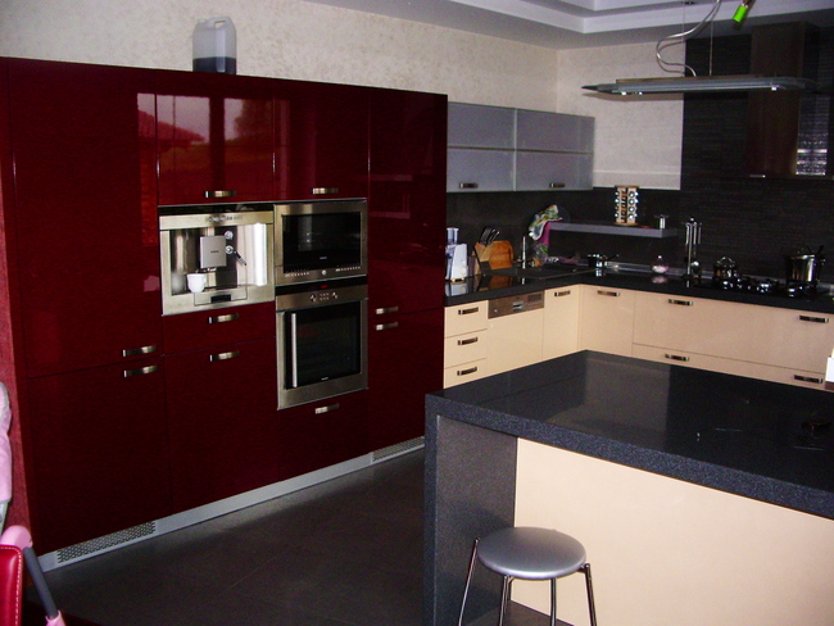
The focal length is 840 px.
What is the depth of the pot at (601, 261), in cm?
638.0
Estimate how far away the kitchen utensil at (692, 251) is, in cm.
592.0
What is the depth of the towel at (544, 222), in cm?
638.0
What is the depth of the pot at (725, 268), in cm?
563.8
